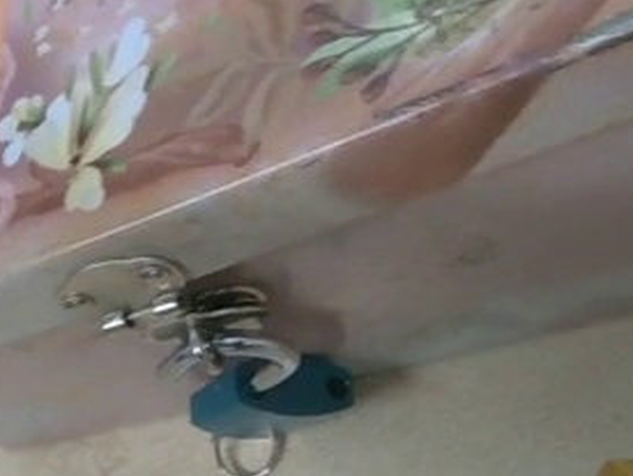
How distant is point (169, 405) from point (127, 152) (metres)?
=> ~0.10 metres
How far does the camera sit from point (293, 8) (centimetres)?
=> ~12 centimetres
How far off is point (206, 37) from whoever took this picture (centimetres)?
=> ~13 centimetres
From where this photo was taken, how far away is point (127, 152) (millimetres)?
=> ~126 millimetres
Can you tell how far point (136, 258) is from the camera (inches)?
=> ~5 inches
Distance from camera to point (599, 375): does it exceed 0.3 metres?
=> no
